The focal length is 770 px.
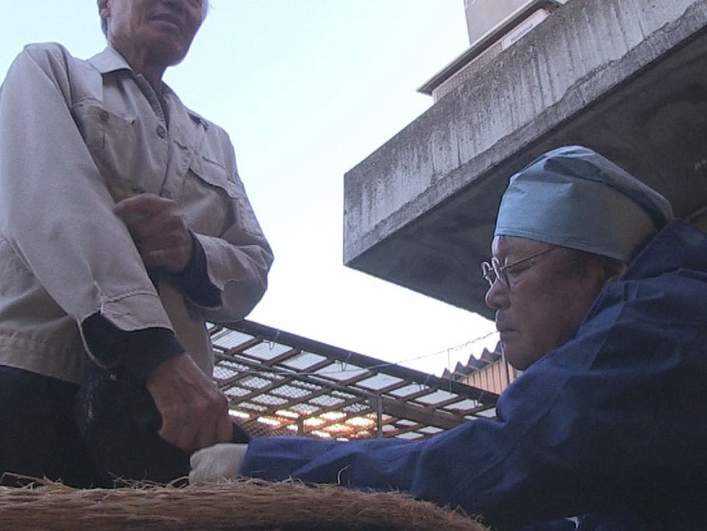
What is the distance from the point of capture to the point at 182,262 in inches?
53.1

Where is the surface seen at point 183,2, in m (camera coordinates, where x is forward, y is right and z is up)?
(1.61, -0.36, 0.56)

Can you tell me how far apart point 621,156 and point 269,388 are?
4.08 m

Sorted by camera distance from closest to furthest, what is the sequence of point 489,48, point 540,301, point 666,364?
point 666,364, point 540,301, point 489,48

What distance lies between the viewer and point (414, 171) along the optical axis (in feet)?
14.5

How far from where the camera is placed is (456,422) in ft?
24.5

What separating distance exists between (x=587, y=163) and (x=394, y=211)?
3119 millimetres

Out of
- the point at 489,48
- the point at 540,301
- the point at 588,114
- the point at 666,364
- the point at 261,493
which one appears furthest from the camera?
the point at 489,48

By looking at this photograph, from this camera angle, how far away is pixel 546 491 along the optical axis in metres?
0.89

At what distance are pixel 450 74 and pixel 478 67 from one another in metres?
0.37

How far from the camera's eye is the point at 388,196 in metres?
4.55

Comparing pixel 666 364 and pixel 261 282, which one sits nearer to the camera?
pixel 666 364

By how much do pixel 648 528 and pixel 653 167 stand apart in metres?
3.26

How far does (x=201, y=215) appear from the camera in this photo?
5.13 ft

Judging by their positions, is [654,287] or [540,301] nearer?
[654,287]

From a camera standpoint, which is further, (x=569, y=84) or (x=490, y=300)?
(x=569, y=84)

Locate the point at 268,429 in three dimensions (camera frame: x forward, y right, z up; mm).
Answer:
(7130, -789, -1519)

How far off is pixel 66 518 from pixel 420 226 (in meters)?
3.78

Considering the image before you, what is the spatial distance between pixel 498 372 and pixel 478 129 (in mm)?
5819

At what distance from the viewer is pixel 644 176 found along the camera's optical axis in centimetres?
400

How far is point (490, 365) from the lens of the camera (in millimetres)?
9745

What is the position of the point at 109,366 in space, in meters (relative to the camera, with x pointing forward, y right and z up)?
(1.15, -0.36, -0.15)

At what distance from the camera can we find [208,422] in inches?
45.0
